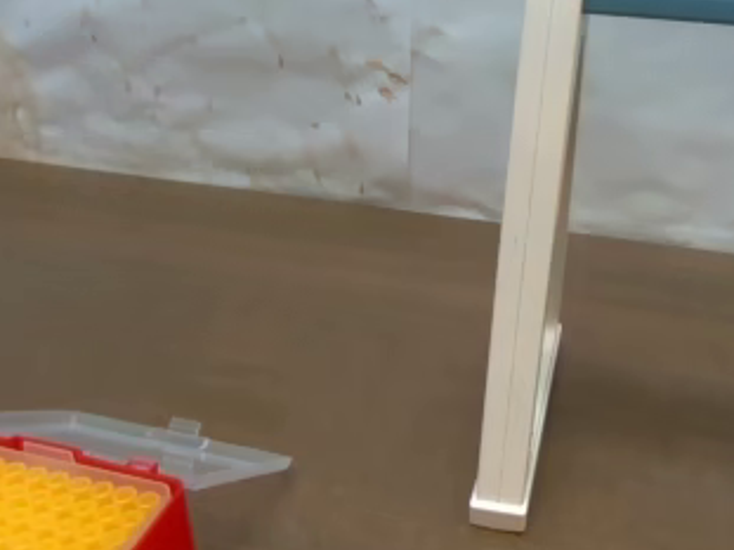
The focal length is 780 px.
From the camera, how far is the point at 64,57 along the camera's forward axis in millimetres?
731

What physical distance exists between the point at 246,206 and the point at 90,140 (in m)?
0.179

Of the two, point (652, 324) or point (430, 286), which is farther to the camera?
point (430, 286)

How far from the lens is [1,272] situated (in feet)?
1.898

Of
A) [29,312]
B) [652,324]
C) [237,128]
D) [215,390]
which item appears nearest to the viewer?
[215,390]

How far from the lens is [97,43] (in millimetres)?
714

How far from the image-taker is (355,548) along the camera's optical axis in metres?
0.330

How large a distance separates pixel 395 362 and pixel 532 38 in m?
0.226

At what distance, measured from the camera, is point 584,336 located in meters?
0.478

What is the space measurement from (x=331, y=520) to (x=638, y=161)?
38.7 cm

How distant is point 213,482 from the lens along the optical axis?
0.368 m

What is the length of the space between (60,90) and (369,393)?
0.474m

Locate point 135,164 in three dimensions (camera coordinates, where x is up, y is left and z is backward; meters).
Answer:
(0.099, 0.206, -0.749)

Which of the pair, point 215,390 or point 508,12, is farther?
point 508,12

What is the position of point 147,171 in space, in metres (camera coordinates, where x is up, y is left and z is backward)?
(0.093, 0.195, -0.747)

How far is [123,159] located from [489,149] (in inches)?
13.49

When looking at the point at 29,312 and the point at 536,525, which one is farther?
the point at 29,312

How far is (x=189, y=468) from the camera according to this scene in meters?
0.371

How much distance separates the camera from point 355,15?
0.623 m

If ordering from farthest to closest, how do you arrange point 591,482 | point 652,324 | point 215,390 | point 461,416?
1. point 652,324
2. point 215,390
3. point 461,416
4. point 591,482

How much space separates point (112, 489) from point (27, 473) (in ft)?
0.115

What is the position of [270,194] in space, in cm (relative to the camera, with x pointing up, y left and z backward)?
(6.9, 8.1, -70.3)

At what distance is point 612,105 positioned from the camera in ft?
1.900
